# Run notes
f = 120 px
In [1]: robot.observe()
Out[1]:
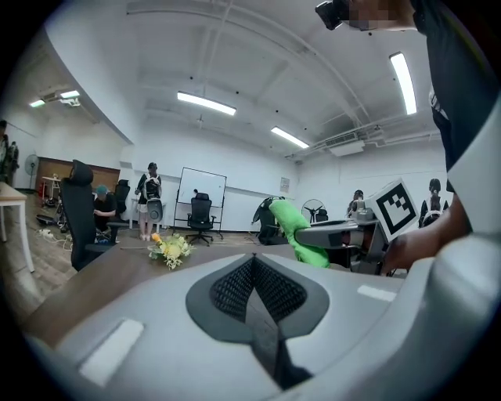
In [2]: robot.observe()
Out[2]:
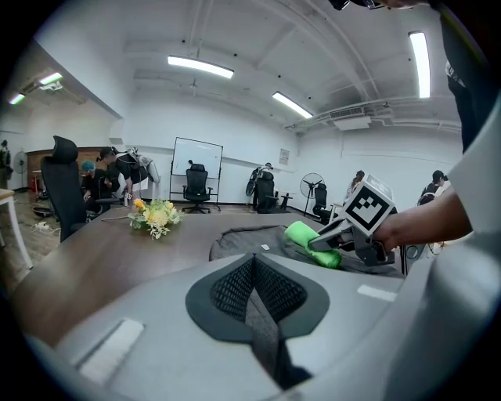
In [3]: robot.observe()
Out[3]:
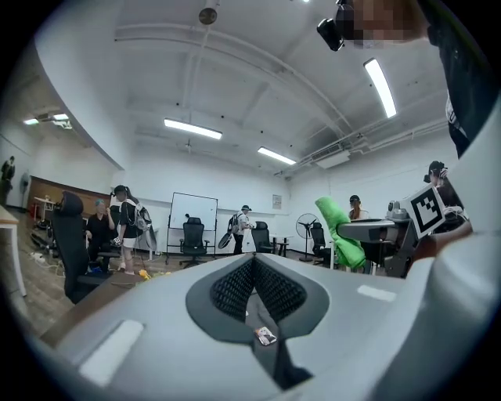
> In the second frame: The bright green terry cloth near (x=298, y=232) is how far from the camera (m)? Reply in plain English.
I'd say 0.28 m.
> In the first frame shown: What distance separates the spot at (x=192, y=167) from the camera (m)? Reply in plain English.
It's about 3.04 m away.
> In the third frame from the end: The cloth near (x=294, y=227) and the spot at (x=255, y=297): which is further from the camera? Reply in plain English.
The more distant is the spot at (x=255, y=297).
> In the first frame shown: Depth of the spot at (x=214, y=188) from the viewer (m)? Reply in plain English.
The camera is 3.09 m from the spot at (x=214, y=188).
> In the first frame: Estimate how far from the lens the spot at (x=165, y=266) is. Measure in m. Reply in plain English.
Maybe 0.37 m.
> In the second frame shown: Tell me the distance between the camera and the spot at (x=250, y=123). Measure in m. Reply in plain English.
3.32 m or so.
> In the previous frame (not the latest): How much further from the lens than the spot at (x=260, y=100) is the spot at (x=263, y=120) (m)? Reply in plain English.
My estimate is 0.73 m.
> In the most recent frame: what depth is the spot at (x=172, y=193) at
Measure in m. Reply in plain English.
Roughly 2.87 m.
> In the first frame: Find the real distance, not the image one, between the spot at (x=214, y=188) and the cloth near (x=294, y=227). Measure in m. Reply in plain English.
Straight line: 3.10 m.
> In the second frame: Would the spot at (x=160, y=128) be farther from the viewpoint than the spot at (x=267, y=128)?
No
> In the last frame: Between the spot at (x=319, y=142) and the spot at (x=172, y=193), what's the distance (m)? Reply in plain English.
Around 4.38 m.
